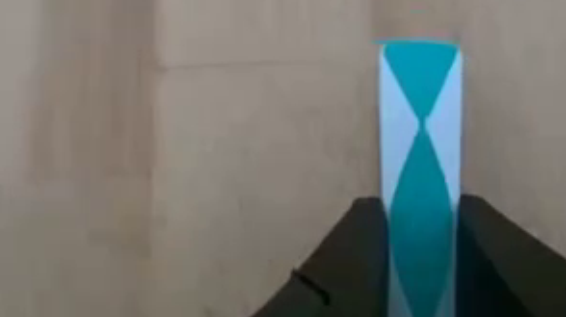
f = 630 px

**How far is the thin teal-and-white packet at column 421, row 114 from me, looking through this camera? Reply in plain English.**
Roughly 105 millimetres from the viewpoint.

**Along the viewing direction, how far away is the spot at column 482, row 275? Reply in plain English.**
The camera is 81 millimetres from the spot at column 482, row 275.

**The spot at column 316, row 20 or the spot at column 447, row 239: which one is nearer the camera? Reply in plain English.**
Should be the spot at column 447, row 239.

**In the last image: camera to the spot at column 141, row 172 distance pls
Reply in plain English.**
Close to 128 millimetres.

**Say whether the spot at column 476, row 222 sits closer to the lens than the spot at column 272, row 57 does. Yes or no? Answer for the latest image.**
yes

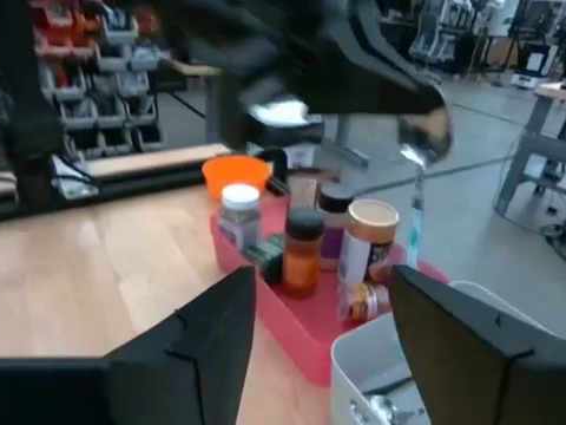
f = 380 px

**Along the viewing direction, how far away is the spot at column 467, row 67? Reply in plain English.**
5760 millimetres.

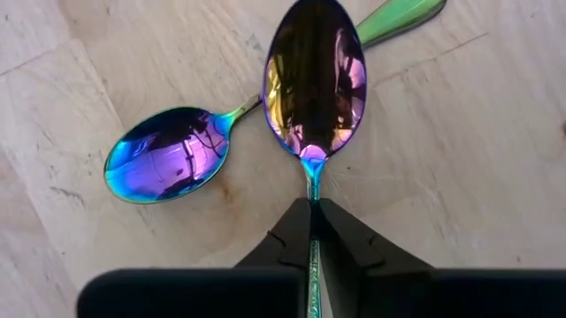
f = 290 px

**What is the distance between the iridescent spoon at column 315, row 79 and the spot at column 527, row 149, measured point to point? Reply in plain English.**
That's roughly 81 millimetres.

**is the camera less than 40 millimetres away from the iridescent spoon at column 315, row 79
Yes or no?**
no

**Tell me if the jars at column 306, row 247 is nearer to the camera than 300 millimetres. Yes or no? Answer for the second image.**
no

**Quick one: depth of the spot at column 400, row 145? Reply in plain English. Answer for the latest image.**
Around 102 millimetres.

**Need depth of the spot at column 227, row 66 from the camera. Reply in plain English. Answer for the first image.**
Somewhere near 126 millimetres.

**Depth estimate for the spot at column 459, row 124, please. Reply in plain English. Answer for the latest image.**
Approximately 100 millimetres.

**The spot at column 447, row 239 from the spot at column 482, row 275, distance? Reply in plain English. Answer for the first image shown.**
I'd say 20 millimetres.

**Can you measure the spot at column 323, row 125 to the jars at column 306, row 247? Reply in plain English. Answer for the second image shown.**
Looks like 1777 millimetres.

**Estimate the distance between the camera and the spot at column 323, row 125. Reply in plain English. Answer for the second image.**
Roughly 2120 millimetres from the viewpoint.

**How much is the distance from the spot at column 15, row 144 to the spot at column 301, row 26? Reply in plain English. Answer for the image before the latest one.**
approx 486 millimetres

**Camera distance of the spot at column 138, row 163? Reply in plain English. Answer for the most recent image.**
That's 96 millimetres.

